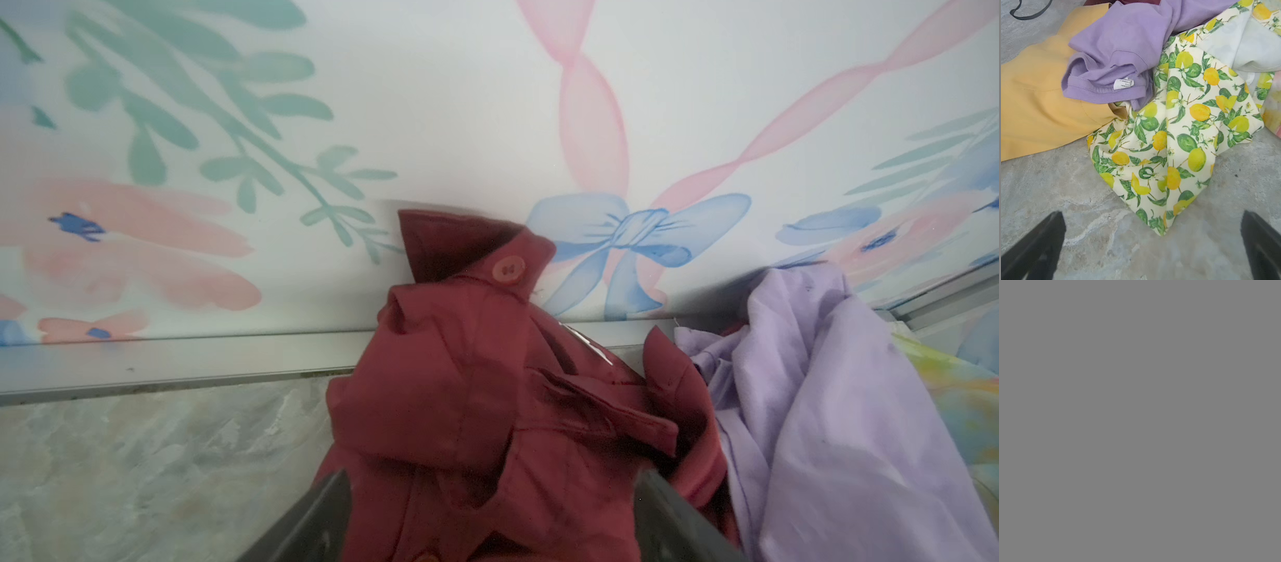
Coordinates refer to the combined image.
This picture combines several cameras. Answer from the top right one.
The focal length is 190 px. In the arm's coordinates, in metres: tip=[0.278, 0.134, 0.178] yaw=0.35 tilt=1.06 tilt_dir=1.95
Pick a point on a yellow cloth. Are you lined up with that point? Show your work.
Yellow cloth: at (1029, 109)
Where the gripper would land if lowered vertically: (1158, 238)
Offset right in the picture ≈ -0.168 m
Offset up in the picture ≈ 0.139 m
Picture right, in the arm's axes = (cos(yaw), sin(yaw)) = (cos(0.35), sin(0.35)) = (0.939, 0.343)
Picture up, in the arm's axes = (-sin(yaw), cos(yaw)) = (-0.343, 0.939)
Move = offset right × picture right + offset up × picture up = -0.168 × (0.939, 0.343) + 0.139 × (-0.343, 0.939) = (-0.205, 0.073) m
Target = tip + move = (0.278, 0.134) + (-0.205, 0.073) = (0.073, 0.207) m
Distance to move = √((-0.205)² + 0.073²) = 0.218 m
Lined up (within 0.02 m)? 0.218 ≥ 0.02, so no
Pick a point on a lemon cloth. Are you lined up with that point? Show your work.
Lemon cloth: at (1189, 121)
Where the gripper would land if lowered vertically: (1158, 238)
Offset right in the picture ≈ 0.040 m
Offset up in the picture ≈ 0.105 m
Picture right, in the arm's axes = (cos(yaw), sin(yaw)) = (cos(0.35), sin(0.35)) = (0.939, 0.343)
Picture up, in the arm's axes = (-sin(yaw), cos(yaw)) = (-0.343, 0.939)
Move = offset right × picture right + offset up × picture up = 0.040 × (0.939, 0.343) + 0.105 × (-0.343, 0.939) = (0.002, 0.112) m
Target = tip + move = (0.278, 0.134) + (0.002, 0.112) = (0.280, 0.246) m
Distance to move = √(0.002² + 0.112²) = 0.112 m
Lined up (within 0.02 m)? 0.112 ≥ 0.02, so no
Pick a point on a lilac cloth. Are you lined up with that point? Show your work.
Lilac cloth: at (1130, 33)
Where the gripper would land if lowered vertically: (1158, 238)
Offset right in the picture ≈ -0.031 m
Offset up in the picture ≈ 0.234 m
Picture right, in the arm's axes = (cos(yaw), sin(yaw)) = (cos(0.35), sin(0.35)) = (0.939, 0.343)
Picture up, in the arm's axes = (-sin(yaw), cos(yaw)) = (-0.343, 0.939)
Move = offset right × picture right + offset up × picture up = -0.031 × (0.939, 0.343) + 0.234 × (-0.343, 0.939) = (-0.109, 0.209) m
Target = tip + move = (0.278, 0.134) + (-0.109, 0.209) = (0.169, 0.343) m
Distance to move = √((-0.109)² + 0.209²) = 0.236 m
Lined up (within 0.02 m)? 0.236 ≥ 0.02, so no
